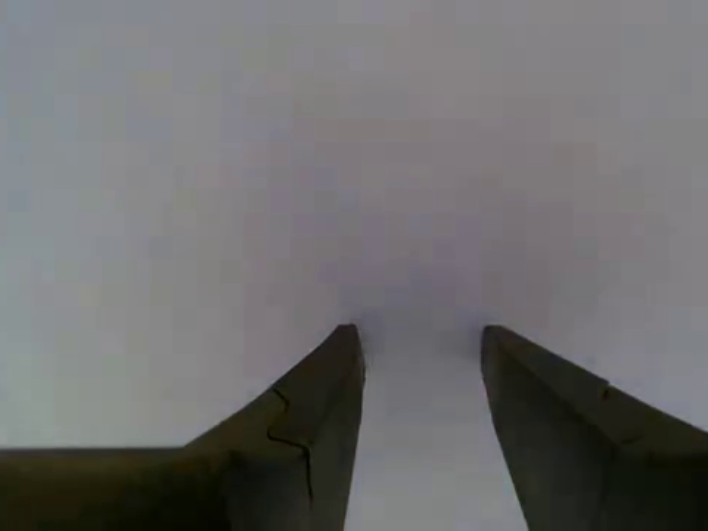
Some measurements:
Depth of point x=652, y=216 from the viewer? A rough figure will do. 10 cm
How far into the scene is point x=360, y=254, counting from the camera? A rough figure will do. 11 cm
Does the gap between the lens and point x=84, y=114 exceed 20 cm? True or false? false
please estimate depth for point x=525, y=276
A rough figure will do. 10 cm
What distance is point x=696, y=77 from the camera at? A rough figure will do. 9 cm
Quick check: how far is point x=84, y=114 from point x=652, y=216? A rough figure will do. 12 cm
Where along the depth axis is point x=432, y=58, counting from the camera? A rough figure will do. 10 cm
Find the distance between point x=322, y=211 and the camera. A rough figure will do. 10 cm
